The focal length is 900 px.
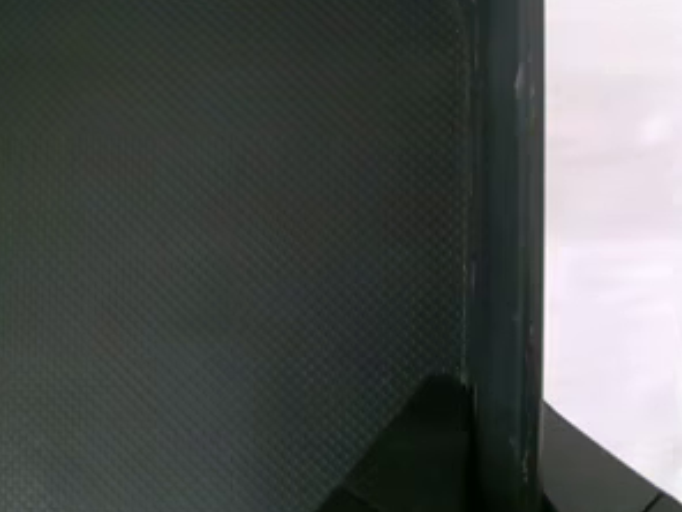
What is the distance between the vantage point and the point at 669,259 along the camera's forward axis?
0.838 feet

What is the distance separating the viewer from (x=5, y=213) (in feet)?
0.579

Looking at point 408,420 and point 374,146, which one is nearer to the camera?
point 408,420

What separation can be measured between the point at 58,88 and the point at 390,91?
0.216ft

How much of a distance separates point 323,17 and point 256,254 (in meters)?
0.045

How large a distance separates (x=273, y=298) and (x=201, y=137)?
3.3 centimetres

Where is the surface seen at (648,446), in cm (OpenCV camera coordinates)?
(8.7, 5.4, 24.7)

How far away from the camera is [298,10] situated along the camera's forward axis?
0.165m

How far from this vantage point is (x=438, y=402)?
0.313ft

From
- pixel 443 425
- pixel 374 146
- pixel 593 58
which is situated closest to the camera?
pixel 443 425

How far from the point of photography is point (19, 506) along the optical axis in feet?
0.561

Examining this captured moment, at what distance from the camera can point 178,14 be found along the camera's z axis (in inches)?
6.73

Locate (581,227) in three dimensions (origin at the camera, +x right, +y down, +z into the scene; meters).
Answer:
(0.072, -0.009, 0.265)

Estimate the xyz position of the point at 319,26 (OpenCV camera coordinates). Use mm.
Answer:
(-4, -42, 164)

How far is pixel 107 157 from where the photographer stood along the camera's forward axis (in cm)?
17.2

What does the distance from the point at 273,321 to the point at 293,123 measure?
36 millimetres

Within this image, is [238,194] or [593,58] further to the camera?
[593,58]

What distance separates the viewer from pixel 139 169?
0.170m

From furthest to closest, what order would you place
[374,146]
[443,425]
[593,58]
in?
[593,58]
[374,146]
[443,425]

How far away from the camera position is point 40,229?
0.174 m

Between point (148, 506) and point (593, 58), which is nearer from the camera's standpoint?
point (148, 506)

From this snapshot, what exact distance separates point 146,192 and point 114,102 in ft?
0.062

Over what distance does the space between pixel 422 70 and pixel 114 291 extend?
70 mm
